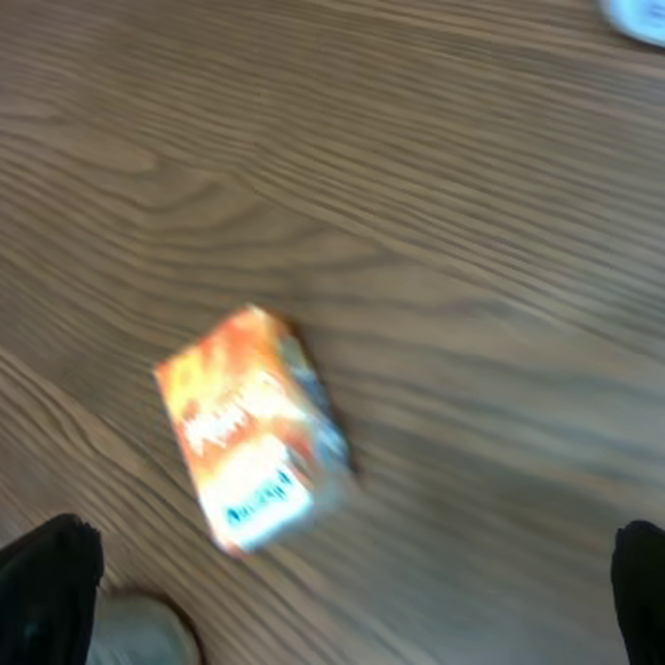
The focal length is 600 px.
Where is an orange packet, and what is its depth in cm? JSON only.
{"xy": [265, 449], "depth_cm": 20.3}
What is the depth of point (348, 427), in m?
0.225
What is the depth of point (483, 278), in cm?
21.4
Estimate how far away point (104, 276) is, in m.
0.290
